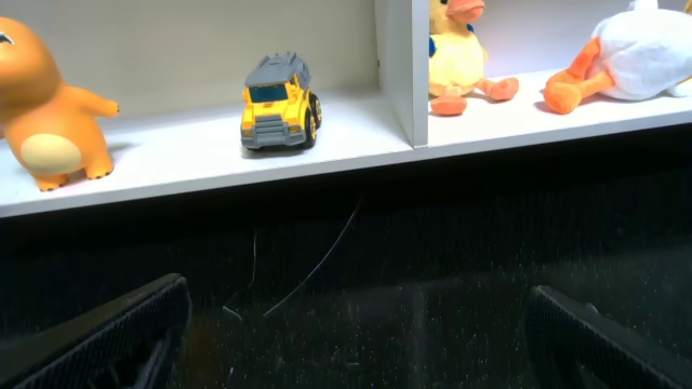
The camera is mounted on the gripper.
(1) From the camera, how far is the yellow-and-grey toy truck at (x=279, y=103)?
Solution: 0.293 m
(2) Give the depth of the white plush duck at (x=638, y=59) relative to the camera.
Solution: 0.287 m
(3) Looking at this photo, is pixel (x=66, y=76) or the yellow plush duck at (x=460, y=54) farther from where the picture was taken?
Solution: pixel (x=66, y=76)
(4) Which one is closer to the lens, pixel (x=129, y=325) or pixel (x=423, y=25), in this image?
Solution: pixel (x=129, y=325)
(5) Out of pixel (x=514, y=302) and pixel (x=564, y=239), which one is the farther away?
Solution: pixel (x=564, y=239)
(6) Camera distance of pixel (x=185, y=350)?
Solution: 0.264 m
